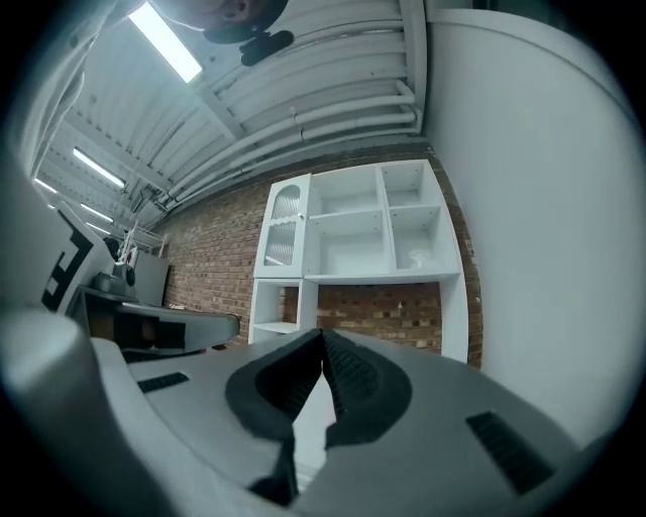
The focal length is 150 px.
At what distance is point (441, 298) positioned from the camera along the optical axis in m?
0.67

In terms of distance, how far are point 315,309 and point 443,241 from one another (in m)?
0.73

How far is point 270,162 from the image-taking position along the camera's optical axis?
4.585ft

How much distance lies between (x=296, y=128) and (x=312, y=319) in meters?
1.53

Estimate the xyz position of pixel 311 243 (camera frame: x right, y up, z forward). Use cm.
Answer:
(-6.6, 6.7, 81.0)

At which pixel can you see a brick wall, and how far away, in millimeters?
[213, 253], 1397 millimeters

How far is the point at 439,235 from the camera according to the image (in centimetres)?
63.5

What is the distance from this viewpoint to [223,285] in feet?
4.02

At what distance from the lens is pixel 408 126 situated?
980 millimetres

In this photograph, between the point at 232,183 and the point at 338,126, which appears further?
the point at 232,183

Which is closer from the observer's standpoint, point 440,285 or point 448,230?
point 448,230

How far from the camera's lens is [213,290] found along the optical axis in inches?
49.10

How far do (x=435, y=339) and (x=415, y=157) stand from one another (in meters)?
1.39

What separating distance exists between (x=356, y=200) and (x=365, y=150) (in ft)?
2.23

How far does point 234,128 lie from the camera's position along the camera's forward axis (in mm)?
1208

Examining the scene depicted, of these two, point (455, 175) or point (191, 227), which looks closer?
point (455, 175)

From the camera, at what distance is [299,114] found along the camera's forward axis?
96.3cm

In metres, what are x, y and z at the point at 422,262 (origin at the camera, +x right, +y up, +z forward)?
(0.411, -0.024, 0.576)
